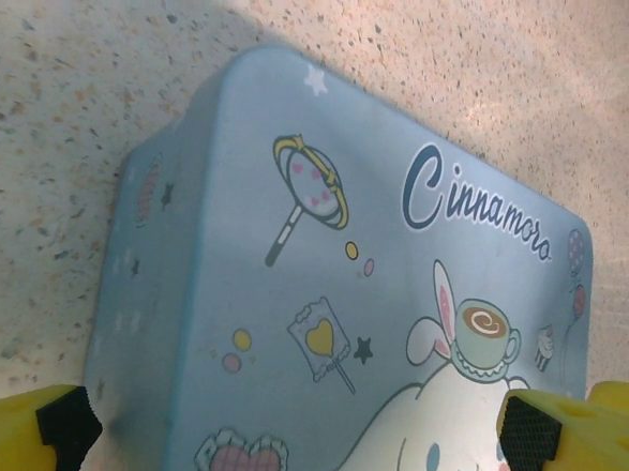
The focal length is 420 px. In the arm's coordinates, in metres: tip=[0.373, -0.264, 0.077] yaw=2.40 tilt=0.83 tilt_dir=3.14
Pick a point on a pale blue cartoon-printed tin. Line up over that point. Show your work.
Pale blue cartoon-printed tin: at (332, 289)
Going straight down, the gripper lands at: (291, 409)
Error right in the image ≈ 0.001 m
Error up in the image ≈ 0.028 m
Image right, in the arm's axes = (cos(yaw), sin(yaw)) = (cos(2.40), sin(2.40)) = (-0.737, 0.675)
Image up, in the arm's axes = (-sin(yaw), cos(yaw)) = (-0.675, -0.737)
Move = error right × image right + error up × image up = 0.001 × (-0.737, 0.675) + 0.028 × (-0.675, -0.737) = (-0.020, -0.020) m
Goal = tip + move = (0.373, -0.264) + (-0.020, -0.020) = (0.353, -0.284) m
Length of the move = √((-0.020)² + (-0.020)²) = 0.028 m
Lined up before the move (within 0.02 m)? 0.028 ≥ 0.02, so no
